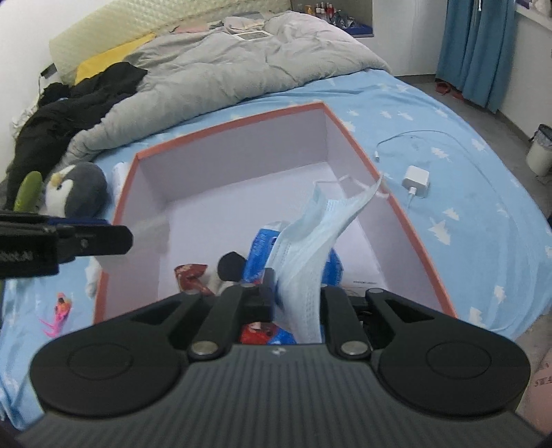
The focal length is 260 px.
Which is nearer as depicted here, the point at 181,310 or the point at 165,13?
the point at 181,310

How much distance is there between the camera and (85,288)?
13.20 inches

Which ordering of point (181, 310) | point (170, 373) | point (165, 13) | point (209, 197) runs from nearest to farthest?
point (170, 373) < point (181, 310) < point (209, 197) < point (165, 13)

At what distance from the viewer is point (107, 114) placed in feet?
1.775

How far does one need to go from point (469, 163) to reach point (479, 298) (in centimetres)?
27.9

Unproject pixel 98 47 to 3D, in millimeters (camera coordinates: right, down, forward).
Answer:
(-1280, -1166, 1163)

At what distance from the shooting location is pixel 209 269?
1.056 feet

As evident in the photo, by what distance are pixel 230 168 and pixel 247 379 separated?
386 millimetres

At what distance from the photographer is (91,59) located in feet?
3.856

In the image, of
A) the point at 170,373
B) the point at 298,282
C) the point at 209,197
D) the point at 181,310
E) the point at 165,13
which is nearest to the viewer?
the point at 170,373

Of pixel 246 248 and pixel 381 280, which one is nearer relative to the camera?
pixel 381 280

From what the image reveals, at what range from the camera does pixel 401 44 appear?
1392 millimetres

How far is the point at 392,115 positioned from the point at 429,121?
0.090 m

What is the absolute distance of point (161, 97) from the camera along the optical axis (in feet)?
1.752

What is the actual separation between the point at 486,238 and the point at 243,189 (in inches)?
15.87

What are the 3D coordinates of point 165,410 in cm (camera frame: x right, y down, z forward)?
(-2.2, 3.7, 3.3)

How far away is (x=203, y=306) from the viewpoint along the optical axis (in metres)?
0.084

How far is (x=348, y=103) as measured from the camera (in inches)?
21.84

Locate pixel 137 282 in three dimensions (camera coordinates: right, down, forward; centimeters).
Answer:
(-17.8, 8.7, 27.7)

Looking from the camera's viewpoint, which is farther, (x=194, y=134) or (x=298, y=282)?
(x=194, y=134)

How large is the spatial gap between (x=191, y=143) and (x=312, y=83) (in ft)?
1.359

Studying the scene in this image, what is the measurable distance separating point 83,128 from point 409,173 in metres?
0.784

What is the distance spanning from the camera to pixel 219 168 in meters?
0.403
